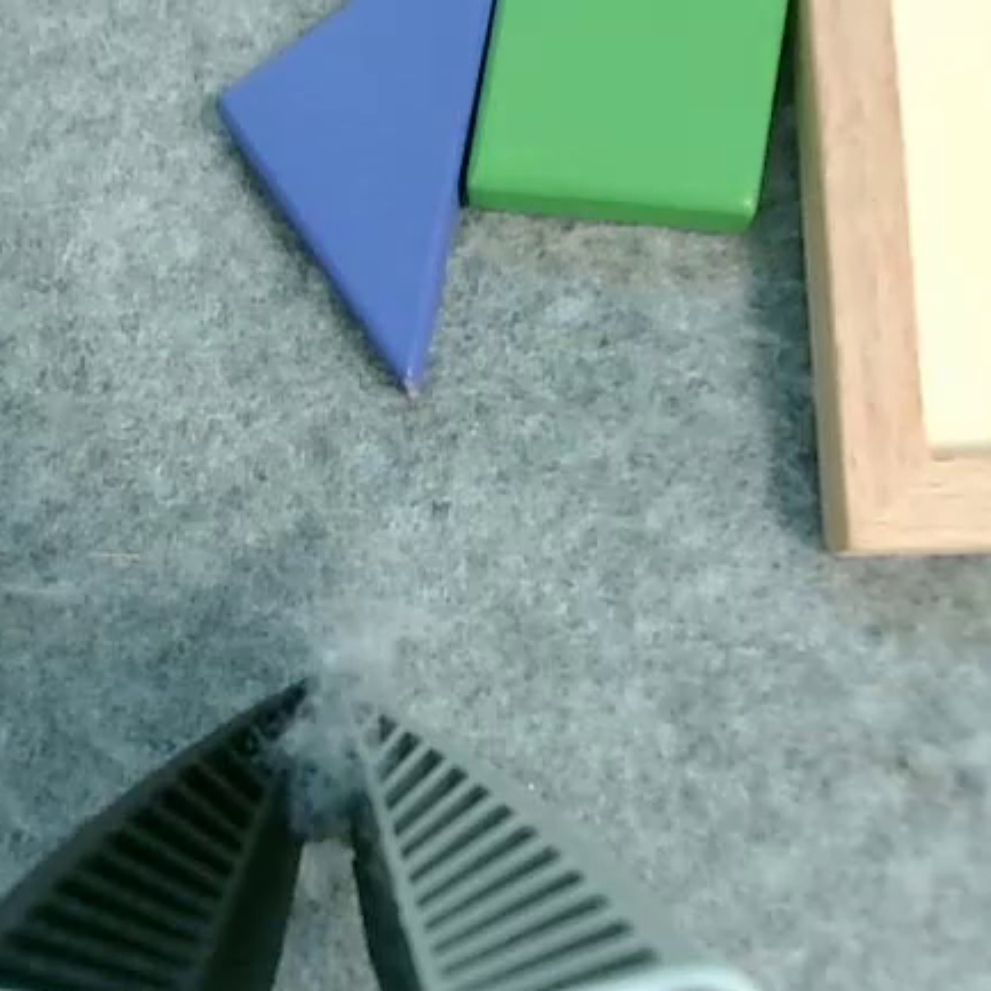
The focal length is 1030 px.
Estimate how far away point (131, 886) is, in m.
0.096
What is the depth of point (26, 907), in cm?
8.9
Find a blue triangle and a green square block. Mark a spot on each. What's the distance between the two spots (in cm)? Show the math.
Blue triangle: at (351, 124), depth: about 13.5 cm
Green square block: at (625, 108), depth: about 12.8 cm
Difference across the image: about 3.4 cm
Depth difference = 13.5 - 12.8 = 0.7 cm
Straight-line distance = sqrt(difference across the image^2 + depth difference^2) = sqrt(3.4^2 + 0.7^2) = 3.5 cm
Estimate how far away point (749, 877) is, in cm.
12.3
